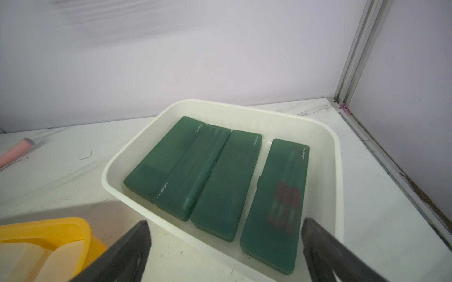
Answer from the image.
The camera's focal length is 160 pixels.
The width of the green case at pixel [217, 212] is seven centimetres.
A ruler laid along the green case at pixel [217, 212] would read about twenty centimetres.
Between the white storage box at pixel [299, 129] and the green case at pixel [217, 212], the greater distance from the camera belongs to the white storage box.
